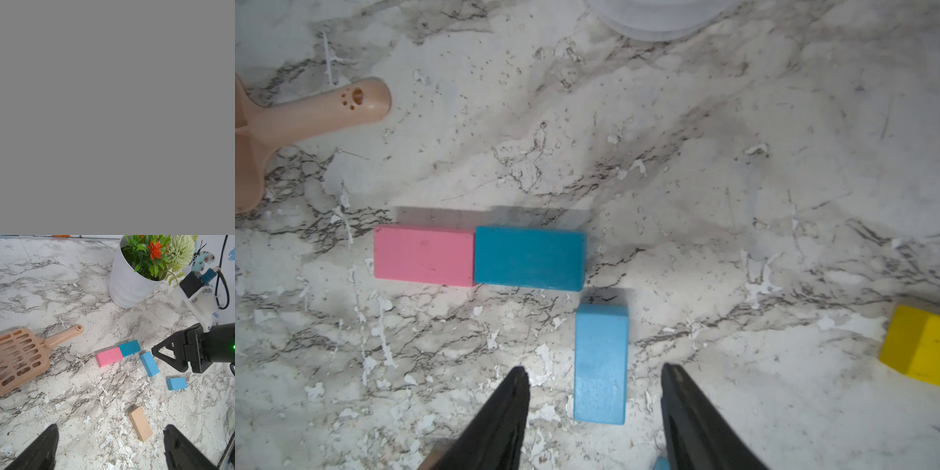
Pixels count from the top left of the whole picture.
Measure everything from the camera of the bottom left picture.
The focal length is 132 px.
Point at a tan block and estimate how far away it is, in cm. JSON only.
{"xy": [140, 423], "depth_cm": 27.9}
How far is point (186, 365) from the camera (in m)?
0.22
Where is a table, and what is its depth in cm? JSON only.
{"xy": [2, 286], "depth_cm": 27.5}
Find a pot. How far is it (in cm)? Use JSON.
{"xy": [128, 286], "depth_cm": 30.3}
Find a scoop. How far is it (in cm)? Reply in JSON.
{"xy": [12, 359], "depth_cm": 22.2}
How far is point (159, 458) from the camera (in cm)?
28.7
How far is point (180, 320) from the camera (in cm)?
47.4
